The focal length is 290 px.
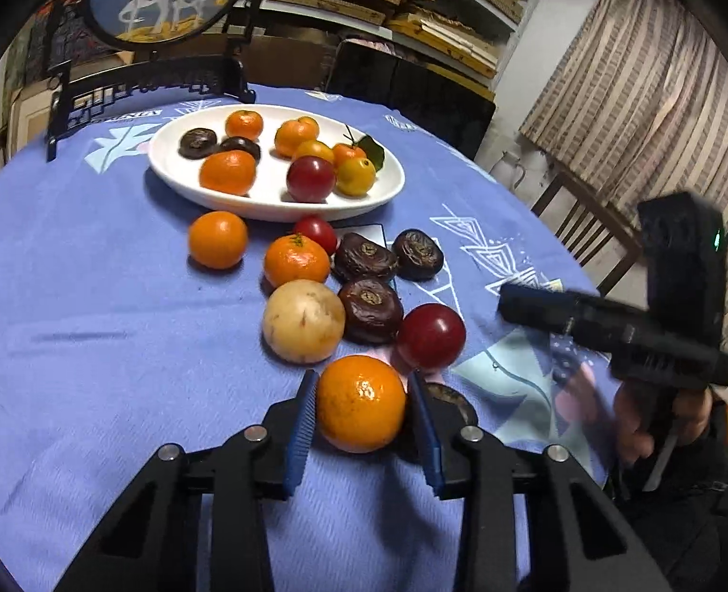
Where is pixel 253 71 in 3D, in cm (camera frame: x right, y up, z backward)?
(-45.7, 94.4, -89.7)

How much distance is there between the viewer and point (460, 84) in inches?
47.14

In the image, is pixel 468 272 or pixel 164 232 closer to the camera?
pixel 164 232

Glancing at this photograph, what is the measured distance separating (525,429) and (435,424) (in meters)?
0.096

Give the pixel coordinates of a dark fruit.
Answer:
[455, 403]

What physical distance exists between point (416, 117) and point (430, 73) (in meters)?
0.261

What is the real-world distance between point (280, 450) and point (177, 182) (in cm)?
18.1

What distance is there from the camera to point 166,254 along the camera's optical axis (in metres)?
0.159

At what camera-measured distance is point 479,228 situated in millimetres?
341

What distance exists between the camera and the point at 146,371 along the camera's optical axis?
0.110 metres

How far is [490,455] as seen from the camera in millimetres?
65

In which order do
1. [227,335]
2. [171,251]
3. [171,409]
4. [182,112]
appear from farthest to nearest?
1. [182,112]
2. [171,251]
3. [227,335]
4. [171,409]

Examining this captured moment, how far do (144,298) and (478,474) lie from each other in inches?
6.93

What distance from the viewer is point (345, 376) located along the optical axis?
10.7 centimetres

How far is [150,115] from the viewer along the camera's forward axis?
31.2 cm

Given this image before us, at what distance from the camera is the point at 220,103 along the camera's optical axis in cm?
41.4

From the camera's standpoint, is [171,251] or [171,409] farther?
[171,251]

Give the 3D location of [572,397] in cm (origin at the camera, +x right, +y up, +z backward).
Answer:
(17.0, -8.1, -18.4)
